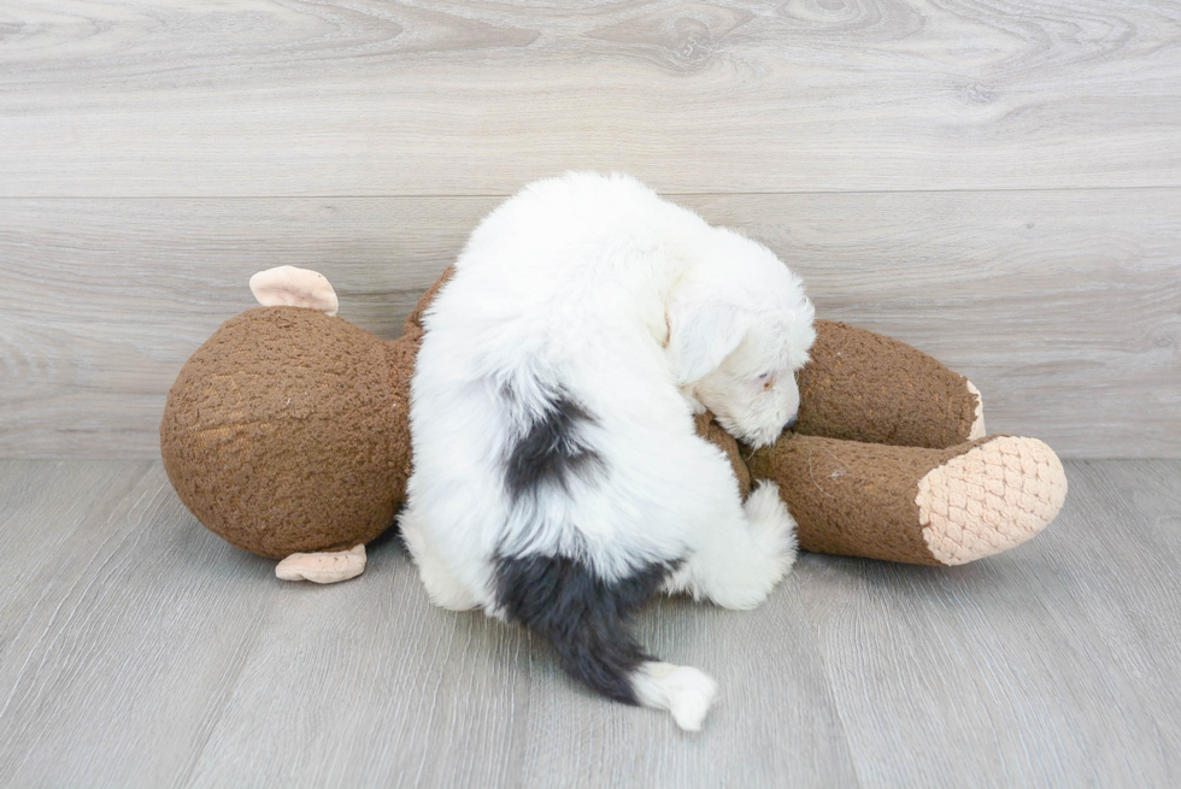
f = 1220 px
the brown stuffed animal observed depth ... 0.829 meters
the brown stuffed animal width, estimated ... 0.206 meters
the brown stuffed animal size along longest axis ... 0.621 meters
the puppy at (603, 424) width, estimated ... 0.228 meters
